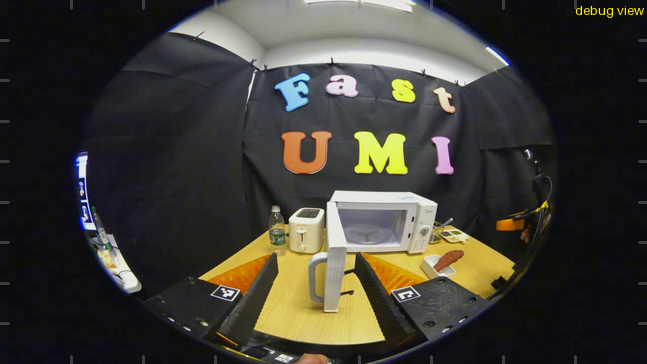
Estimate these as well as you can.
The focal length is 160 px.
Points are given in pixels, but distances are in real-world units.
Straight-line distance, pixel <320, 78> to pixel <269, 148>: 26 in.
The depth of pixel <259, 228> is 38 in.
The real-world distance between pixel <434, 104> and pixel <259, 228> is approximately 60 in.
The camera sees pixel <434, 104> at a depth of 30 in.
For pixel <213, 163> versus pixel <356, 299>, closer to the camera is pixel <356, 299>.
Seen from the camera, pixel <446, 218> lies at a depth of 31 in.
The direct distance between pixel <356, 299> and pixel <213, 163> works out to 36 in.
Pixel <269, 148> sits 36 in from the camera.
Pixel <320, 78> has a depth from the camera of 35 in.
